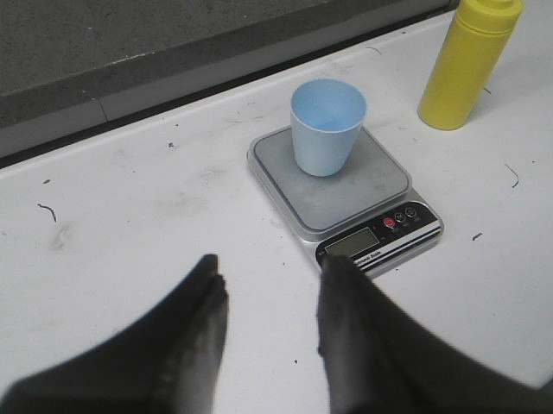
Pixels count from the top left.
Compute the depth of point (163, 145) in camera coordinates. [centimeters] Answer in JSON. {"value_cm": 53}
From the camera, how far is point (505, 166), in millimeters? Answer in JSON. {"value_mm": 525}
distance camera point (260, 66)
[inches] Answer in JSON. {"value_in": 24}
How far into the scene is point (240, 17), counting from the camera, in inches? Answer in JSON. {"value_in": 21}
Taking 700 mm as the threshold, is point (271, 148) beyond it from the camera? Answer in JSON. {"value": false}
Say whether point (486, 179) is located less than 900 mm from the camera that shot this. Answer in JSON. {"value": true}
